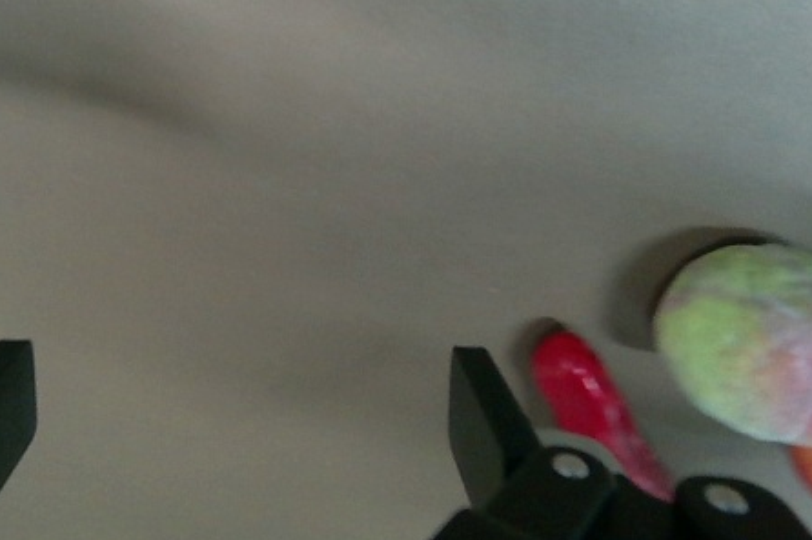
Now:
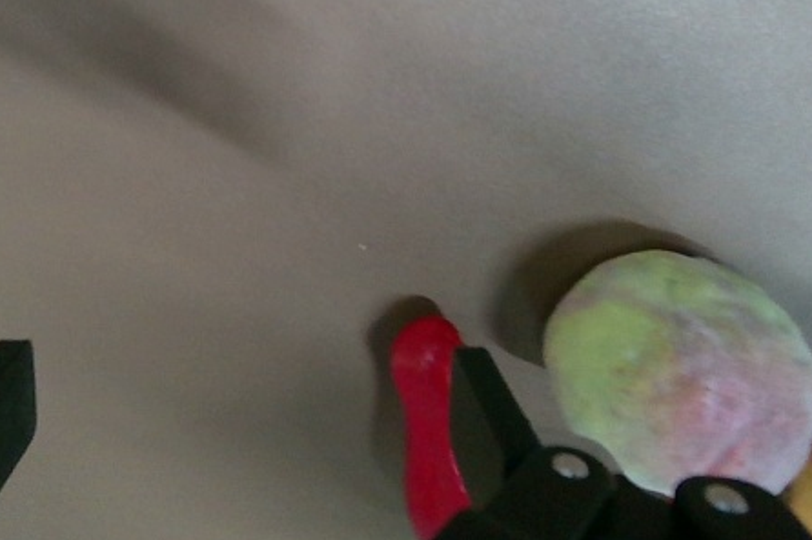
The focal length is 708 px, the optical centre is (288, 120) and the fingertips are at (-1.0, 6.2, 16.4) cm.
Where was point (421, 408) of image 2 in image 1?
[567, 408]
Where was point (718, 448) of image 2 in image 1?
out of view
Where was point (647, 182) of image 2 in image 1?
[721, 191]
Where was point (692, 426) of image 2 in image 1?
[791, 386]
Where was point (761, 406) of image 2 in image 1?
out of view
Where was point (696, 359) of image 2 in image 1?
[782, 333]
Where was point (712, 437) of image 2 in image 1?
[810, 392]
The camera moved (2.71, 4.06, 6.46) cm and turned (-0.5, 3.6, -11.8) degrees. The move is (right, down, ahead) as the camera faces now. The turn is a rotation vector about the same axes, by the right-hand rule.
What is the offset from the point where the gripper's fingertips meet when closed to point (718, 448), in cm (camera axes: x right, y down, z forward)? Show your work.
Same point in image 1: out of view, so can't triangulate
Depth by eye ≈ 20.0 cm
Right of the camera ≈ 12.3 cm
Down from the camera ≈ 9.4 cm
Offset = (right, down, depth) - fingertips = (12.3, 9.4, 20.0) - (-1.0, 6.2, 16.4) = (13.3, 3.2, 3.6) cm
Between the fingers? no
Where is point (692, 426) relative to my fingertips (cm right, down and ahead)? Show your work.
Same point in image 1: (791, 386)
Lens distortion: small, but the point shifts too little to triangulate reliably
Depth by eye ≈ 19.9 cm
Right of the camera ≈ 11.5 cm
Down from the camera ≈ 8.7 cm
Offset = (right, down, depth) - fingertips = (11.5, 8.7, 19.9) - (-1.0, 6.2, 16.4) = (12.5, 2.5, 3.5) cm
Between the fingers? no
